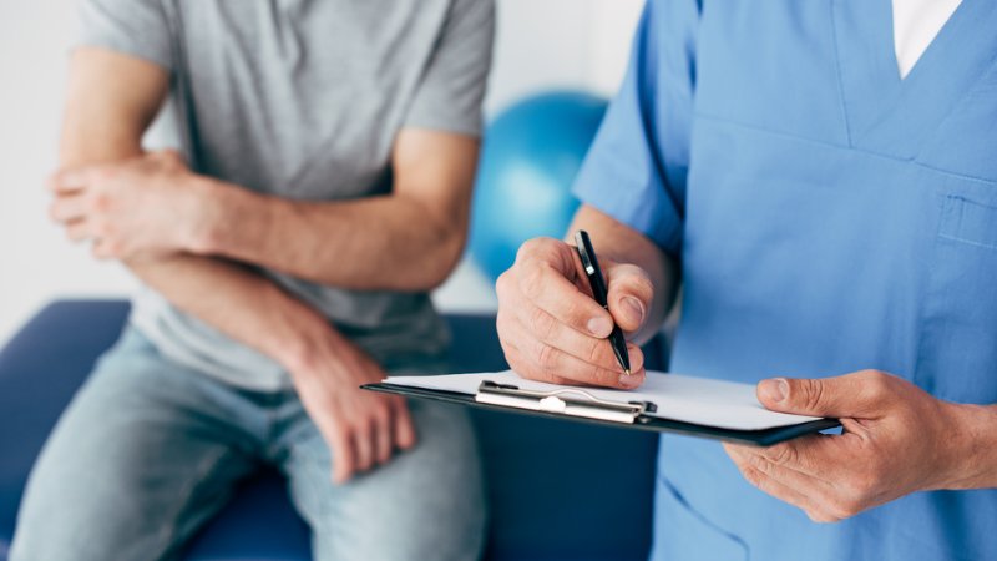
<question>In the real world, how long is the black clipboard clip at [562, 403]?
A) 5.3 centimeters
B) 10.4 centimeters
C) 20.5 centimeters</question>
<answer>B) 10.4 centimeters</answer>
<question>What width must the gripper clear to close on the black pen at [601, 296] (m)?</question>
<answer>0.009 meters</answer>
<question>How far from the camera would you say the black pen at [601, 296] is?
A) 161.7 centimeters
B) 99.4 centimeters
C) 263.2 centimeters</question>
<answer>B) 99.4 centimeters</answer>
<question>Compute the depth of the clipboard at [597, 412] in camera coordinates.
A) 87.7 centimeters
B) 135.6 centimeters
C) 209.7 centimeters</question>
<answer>A) 87.7 centimeters</answer>
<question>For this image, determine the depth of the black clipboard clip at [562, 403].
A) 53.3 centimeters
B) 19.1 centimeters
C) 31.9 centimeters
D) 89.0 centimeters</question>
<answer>D) 89.0 centimeters</answer>
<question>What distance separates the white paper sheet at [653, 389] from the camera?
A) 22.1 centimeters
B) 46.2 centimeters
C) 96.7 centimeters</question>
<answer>C) 96.7 centimeters</answer>
